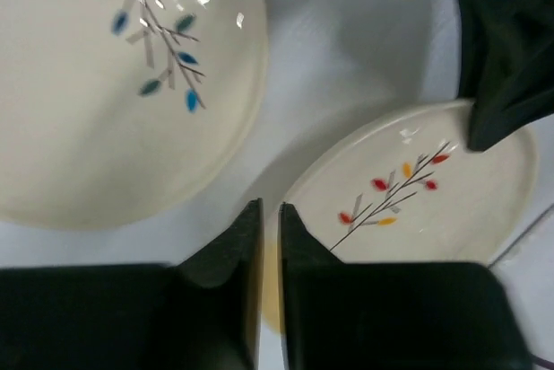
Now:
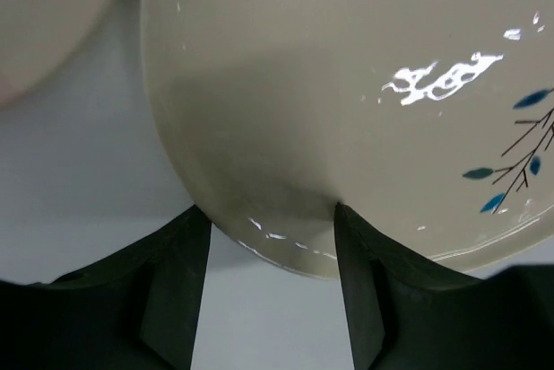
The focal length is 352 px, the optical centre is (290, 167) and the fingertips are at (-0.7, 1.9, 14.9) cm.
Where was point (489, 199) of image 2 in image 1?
[185, 100]
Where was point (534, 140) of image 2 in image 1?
[161, 43]
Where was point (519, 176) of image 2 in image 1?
[185, 71]
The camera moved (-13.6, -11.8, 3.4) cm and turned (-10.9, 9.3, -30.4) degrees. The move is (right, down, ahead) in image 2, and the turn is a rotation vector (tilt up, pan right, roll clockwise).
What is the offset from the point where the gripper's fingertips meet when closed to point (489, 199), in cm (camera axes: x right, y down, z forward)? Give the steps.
Match in image 1: (185, 100)
Lens distortion: small
With the camera's turn undone = (185, 100) rotated by (10.9, -9.3, 30.4) degrees = (187, -43)
Parallax in x = 187 − 489 = -302 px
Pixels from centre = 187 − 290 = -103 px
Depth = (focal length × move right − pixels from centre × move ahead) / parallax = (352 × (-13.6) − (-103) × 3.4) / (-302) = (-4787.2 − (-350.2)) / (-302) = -4437 / (-302) = 14.7 cm
Right of the camera = (x − centre x) × depth / focal length = (489 − 290) × 14.7 / 352 = 8.3 cm
Down from the camera = (y − centre y) × depth / focal length = (199 − 167) × 14.7 / 352 = 1.3 cm
Offset = (right, down, depth) − fingertips = (8.3, 1.3, 14.7) − (-0.7, 1.9, 14.9) = (9.0, -0.6, -0.2) cm
Between the fingers? no
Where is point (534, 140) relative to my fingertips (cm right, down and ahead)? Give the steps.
Match in image 1: (161, 43)
Lens distortion: small
With the camera's turn undone = (161, 43) rotated by (10.9, -9.3, 30.4) degrees = (193, -123)
Parallax in x = 193 − 534 = -341 px
Pixels from centre = 193 − 290 = -97 px
Depth = (focal length × move right − pixels from centre × move ahead) / parallax = (352 × (-13.6) − (-97) × 3.4) / (-341) = (-4787.2 − (-329.8)) / (-341) = -4457.4 / (-341) = 13.1 cm
Right of the camera = (x − centre x) × depth / focal length = (534 − 290) × 13.1 / 352 = 9.1 cm
Down from the camera = (y − centre y) × depth / focal length = (140 − 167) × 13.1 / 352 = -1.0 cm
Offset = (right, down, depth) − fingertips = (9.1, -1.0, 13.1) − (-0.7, 1.9, 14.9) = (9.8, -2.9, -1.8) cm
Between the fingers? no
